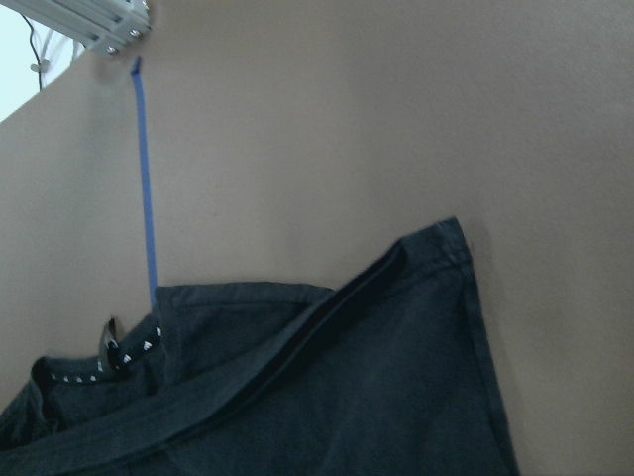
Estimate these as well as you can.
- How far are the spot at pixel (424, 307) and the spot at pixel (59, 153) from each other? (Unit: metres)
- They're about 0.413 metres apart.
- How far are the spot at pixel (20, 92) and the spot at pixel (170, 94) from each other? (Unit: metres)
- They're about 0.539 metres apart.
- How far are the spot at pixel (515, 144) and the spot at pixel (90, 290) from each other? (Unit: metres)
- They're about 0.367 metres apart.
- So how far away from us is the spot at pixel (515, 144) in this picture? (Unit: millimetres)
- I'd say 235 millimetres.
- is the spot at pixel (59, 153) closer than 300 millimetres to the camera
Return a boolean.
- False
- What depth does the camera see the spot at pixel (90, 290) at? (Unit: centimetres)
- Roughly 41.3 centimetres from the viewpoint.
